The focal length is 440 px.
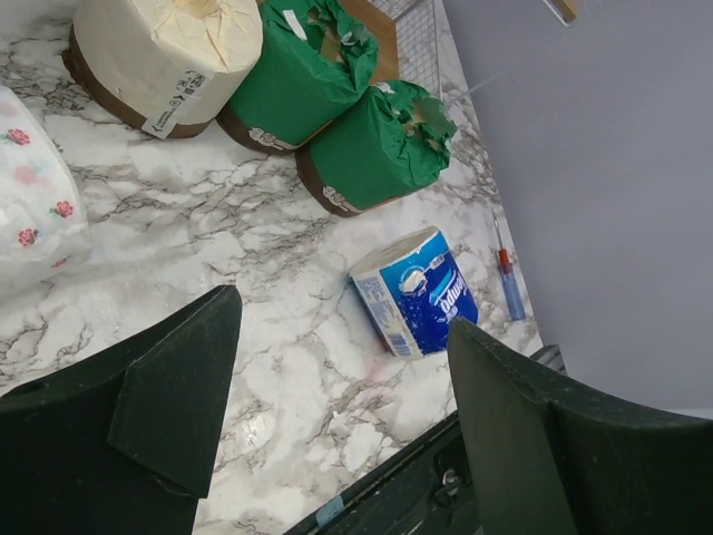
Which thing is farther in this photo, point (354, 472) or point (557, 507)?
point (354, 472)

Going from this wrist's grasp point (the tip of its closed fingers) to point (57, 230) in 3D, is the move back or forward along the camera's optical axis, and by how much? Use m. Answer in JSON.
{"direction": "forward", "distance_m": 0.086}

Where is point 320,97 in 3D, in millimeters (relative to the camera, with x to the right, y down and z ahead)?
(-34, -150, 372)

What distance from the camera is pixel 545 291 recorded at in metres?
0.80

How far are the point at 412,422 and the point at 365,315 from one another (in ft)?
0.47

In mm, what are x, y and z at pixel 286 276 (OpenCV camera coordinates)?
(-73, 4, 442)

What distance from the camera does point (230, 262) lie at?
0.40 m

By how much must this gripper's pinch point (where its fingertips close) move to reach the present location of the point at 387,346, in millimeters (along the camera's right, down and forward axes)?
(39, 68, 368)

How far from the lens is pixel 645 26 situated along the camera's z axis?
24.47 inches

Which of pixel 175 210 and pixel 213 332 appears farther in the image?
pixel 175 210

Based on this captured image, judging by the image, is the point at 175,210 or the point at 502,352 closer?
the point at 502,352

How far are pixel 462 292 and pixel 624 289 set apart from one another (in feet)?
1.34

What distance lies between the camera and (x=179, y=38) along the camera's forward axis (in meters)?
0.29

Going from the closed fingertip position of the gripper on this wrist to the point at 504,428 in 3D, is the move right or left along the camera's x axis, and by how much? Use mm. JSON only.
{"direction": "right", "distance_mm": 37}

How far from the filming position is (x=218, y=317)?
0.439 feet

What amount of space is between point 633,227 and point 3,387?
2.583 ft

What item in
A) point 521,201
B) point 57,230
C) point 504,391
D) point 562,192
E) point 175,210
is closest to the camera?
point 504,391

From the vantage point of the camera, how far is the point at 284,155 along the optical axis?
47.2 centimetres

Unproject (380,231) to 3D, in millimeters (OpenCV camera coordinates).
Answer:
(27, -53, 554)

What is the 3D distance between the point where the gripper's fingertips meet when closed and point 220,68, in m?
0.24

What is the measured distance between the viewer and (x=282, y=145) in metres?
0.44

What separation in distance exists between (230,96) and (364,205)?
17.9 cm

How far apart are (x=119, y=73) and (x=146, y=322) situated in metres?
0.19

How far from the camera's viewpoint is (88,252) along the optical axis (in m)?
0.27

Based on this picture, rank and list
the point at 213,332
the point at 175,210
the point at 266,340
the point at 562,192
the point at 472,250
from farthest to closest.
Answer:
the point at 562,192 > the point at 472,250 > the point at 266,340 > the point at 175,210 > the point at 213,332

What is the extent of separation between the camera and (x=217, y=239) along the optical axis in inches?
15.69

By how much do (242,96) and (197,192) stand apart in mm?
95
